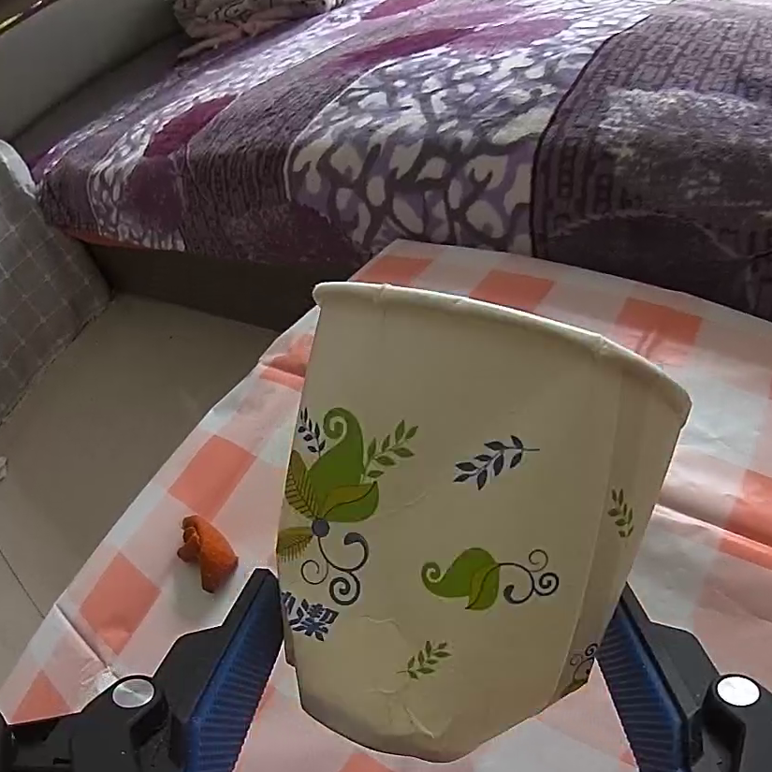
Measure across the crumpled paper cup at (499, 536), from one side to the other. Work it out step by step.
Real span ≈ 6.1 cm
Edge pixels: (282, 501), (633, 559)
Span in pixels = sqrt((633 - 282)^2 + (559 - 501)^2) = 356 px
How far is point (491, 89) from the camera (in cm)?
46.2
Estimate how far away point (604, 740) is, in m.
0.23
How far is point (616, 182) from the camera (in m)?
0.38
